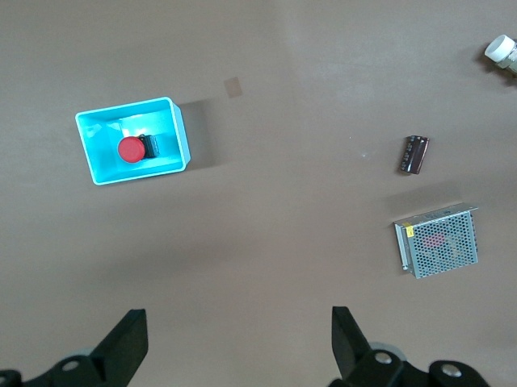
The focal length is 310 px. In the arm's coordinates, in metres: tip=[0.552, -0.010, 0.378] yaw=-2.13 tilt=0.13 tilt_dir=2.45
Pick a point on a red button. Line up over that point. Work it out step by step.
Red button: pixel (132, 149)
Where the gripper would land: (258, 184)
Error right in the image ≈ -0.179 m
Error up in the image ≈ 0.069 m
Image right, in the arm's axes = (cos(yaw), sin(yaw)) = (cos(-2.13), sin(-2.13)) = (-0.531, -0.848)
Image up, in the arm's axes = (-sin(yaw), cos(yaw)) = (0.848, -0.531)
Move = error right × image right + error up × image up = -0.179 × (-0.531, -0.848) + 0.069 × (0.848, -0.531) = (0.154, 0.115) m
Target = tip + move = (0.552, -0.010) + (0.154, 0.115) = (0.706, 0.105) m
Length of the move = √(0.154² + 0.115²) = 0.192 m
Lined up before the move (within 0.02 m)? 0.192 ≥ 0.02, so no
